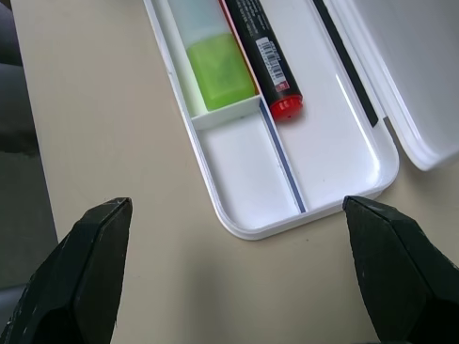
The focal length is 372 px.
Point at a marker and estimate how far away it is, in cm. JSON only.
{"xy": [258, 31], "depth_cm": 18.6}
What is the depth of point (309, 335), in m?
0.165
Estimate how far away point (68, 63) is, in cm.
20.9
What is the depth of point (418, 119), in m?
0.153
